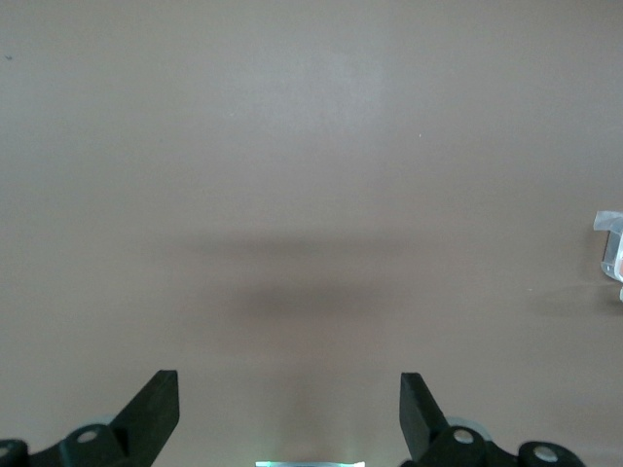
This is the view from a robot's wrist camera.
### Camera distance of the spot at (312, 422)?
[a] 16.0 inches [b] 6.3 inches [c] 10.0 inches [d] 25.6 inches
d

### At what distance from the camera does the spot at (87, 312) appear?
[a] 16.7 inches [b] 23.7 inches
b

### What is the depth value of the spot at (521, 197)?
[a] 12.4 inches [b] 41.3 inches [c] 22.6 inches
c

